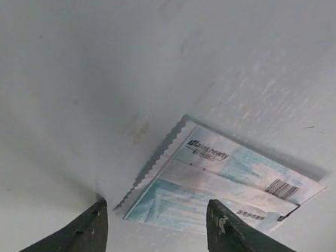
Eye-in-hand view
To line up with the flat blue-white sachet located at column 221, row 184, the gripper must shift right.
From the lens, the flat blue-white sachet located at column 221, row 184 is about 16 centimeters away.
